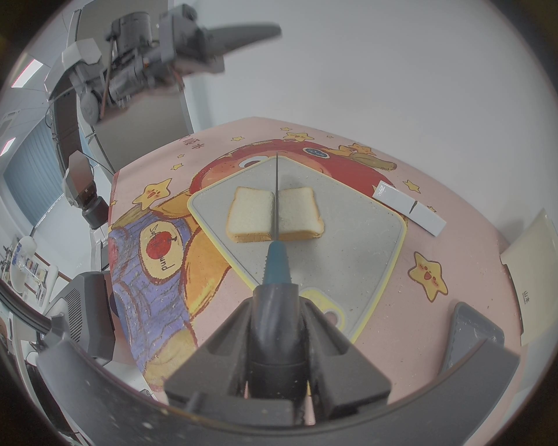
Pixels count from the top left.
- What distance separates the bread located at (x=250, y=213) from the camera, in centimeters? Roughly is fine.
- Roughly 17 centimeters.
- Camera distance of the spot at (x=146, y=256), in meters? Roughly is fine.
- Roughly 0.15 meters.
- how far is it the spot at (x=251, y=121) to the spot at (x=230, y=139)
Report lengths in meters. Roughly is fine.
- Roughly 0.22 meters.
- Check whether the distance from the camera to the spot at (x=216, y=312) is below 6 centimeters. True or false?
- False.
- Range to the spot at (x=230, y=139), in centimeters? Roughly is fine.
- Roughly 38 centimeters.
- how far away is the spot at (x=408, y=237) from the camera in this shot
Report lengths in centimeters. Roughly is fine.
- Roughly 16 centimeters.
